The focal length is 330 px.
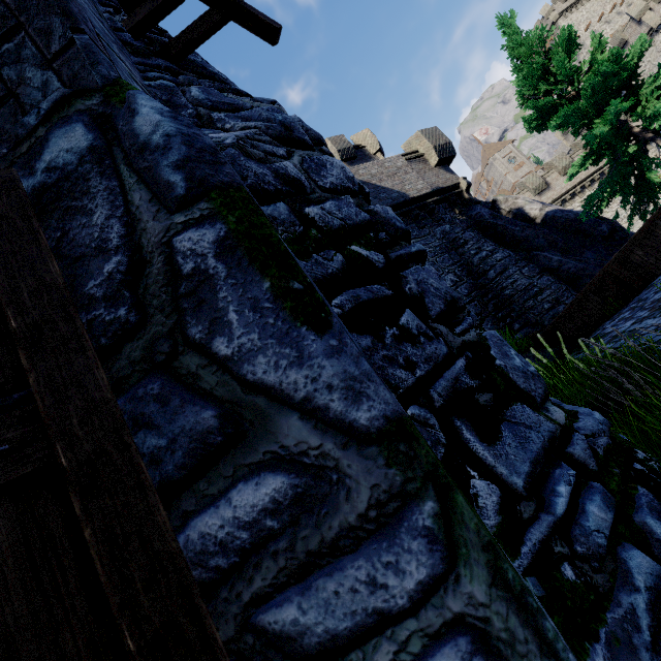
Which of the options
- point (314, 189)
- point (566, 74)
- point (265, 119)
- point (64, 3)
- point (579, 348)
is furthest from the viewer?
point (566, 74)

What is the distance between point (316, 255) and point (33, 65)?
1.33 metres

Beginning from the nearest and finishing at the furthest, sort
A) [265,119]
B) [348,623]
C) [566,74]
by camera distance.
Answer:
[348,623]
[265,119]
[566,74]

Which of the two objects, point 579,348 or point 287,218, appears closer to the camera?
point 287,218

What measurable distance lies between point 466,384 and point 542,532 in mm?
705

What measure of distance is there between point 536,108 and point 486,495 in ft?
54.0

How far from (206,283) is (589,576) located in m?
1.86

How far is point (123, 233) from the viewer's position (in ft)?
3.18

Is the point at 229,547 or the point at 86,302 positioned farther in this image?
the point at 86,302

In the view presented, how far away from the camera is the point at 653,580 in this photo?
137cm

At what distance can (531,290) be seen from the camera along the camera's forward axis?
12281 millimetres

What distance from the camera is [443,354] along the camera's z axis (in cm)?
183

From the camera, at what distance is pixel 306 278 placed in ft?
3.05

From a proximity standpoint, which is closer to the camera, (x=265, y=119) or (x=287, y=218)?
(x=287, y=218)

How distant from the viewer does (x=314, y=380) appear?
788 millimetres

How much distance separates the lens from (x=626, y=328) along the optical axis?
23.0 ft

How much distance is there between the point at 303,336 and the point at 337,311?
0.92 metres

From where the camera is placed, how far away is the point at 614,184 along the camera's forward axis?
11836mm

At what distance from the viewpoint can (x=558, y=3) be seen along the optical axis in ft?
173

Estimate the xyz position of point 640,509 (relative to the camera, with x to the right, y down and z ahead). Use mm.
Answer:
(1475, 851, 1570)

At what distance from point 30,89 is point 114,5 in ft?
13.3

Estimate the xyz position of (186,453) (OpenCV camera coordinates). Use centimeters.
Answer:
(-35, 30, 81)

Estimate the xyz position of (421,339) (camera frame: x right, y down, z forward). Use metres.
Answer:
(0.52, 0.05, 1.88)
